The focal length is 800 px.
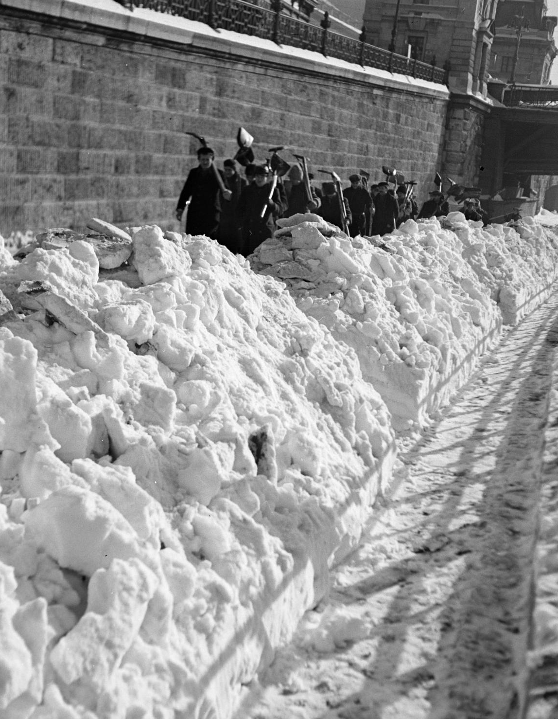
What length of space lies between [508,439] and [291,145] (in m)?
10.8

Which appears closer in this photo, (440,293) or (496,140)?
(440,293)

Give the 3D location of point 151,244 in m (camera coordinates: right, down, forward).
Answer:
(-0.80, -0.72, 5.00)

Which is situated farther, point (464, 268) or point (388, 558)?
point (464, 268)

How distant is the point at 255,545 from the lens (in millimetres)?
3227

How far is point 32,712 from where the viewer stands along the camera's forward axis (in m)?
2.19

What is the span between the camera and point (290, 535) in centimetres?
347

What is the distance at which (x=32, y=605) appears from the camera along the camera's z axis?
2309 millimetres

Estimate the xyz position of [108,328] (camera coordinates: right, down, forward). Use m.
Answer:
(-0.85, -0.15, 3.98)

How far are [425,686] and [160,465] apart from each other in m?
1.33

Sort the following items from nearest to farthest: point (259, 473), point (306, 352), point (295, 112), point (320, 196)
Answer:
point (259, 473) < point (306, 352) < point (320, 196) < point (295, 112)

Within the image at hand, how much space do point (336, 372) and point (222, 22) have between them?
8990mm

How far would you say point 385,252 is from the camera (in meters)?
8.10

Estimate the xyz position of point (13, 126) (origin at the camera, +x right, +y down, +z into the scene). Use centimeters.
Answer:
(-287, -252, 865)

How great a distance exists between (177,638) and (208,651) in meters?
0.13

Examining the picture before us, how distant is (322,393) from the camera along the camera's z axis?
486cm

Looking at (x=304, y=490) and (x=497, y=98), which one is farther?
(x=497, y=98)

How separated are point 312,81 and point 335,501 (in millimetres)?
13412

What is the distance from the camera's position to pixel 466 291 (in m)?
9.46

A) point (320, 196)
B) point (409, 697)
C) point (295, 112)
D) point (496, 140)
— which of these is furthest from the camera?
point (496, 140)

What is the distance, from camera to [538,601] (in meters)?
2.85

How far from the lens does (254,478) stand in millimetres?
3531

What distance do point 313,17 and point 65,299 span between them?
39.8 meters
